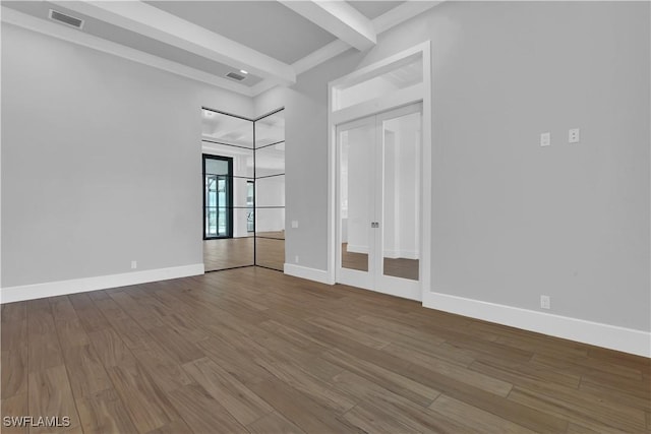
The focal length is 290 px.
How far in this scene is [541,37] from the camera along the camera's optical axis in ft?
8.66

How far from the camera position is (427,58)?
3.35 meters

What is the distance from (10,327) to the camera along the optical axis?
2.78 metres

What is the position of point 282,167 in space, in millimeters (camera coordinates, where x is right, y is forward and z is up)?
(-1818, 12266, 2096)

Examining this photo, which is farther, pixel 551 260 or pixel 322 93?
pixel 322 93

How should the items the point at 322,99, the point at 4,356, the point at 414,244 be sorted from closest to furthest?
the point at 4,356 < the point at 414,244 < the point at 322,99

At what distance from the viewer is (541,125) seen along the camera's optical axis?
265 centimetres

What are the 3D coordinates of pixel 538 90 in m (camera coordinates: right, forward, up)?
(1.94, 2.66, 1.15)

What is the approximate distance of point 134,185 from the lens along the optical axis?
4527 millimetres

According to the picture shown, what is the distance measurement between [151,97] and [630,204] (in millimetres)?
5989

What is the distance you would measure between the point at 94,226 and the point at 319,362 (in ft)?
12.9

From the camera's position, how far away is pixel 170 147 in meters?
4.88

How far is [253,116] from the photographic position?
6039 millimetres

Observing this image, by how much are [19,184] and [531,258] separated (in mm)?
5841

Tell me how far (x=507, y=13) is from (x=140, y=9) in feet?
13.0

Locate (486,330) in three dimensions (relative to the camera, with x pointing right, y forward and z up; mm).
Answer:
(1497, 2709, -1058)

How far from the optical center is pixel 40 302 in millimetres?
3590

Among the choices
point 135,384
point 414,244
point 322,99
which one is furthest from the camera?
point 322,99

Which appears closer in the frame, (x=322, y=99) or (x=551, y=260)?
(x=551, y=260)

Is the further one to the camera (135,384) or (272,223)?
(272,223)

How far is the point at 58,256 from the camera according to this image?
3889 millimetres

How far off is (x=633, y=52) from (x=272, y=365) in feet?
11.9

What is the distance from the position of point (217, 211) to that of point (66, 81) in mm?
6492
